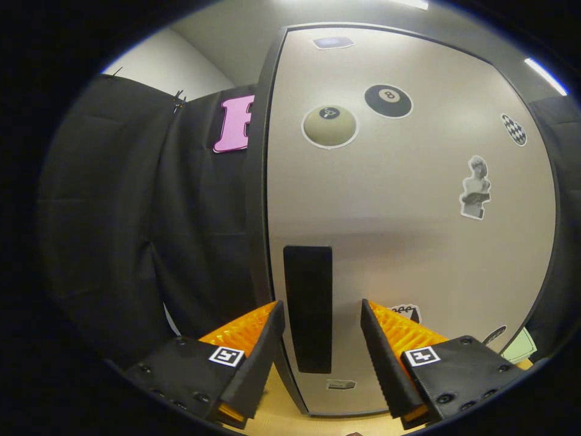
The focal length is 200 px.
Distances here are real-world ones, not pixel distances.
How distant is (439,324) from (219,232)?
684mm

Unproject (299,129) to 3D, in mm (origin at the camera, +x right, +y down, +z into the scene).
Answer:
(5, -78, 136)

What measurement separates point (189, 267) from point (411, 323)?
2.730ft

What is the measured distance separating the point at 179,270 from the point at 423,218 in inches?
34.63

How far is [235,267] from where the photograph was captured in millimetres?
670

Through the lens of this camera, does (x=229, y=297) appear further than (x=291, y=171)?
Yes

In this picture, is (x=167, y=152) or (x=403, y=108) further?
(x=167, y=152)

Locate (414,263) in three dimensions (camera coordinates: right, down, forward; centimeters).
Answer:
(9.4, 4.0, 12.3)

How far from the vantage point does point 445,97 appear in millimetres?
104

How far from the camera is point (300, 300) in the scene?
0.436ft

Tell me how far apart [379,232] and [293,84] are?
6.44 inches

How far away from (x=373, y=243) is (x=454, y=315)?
0.432 ft

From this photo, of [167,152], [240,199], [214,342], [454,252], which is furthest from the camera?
[167,152]

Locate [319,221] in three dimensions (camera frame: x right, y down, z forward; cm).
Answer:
(2.1, 0.3, 13.6)

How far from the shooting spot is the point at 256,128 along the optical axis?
0.460 ft

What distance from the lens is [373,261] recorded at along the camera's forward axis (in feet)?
0.425

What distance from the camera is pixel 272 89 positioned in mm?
140

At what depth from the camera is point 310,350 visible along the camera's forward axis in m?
0.132

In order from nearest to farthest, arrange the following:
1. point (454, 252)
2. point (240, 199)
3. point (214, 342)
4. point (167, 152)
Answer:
point (214, 342)
point (454, 252)
point (240, 199)
point (167, 152)

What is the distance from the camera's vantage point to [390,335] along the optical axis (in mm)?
77

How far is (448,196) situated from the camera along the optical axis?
0.114 metres

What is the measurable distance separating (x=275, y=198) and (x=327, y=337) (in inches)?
5.28

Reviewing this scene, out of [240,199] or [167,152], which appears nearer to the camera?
[240,199]
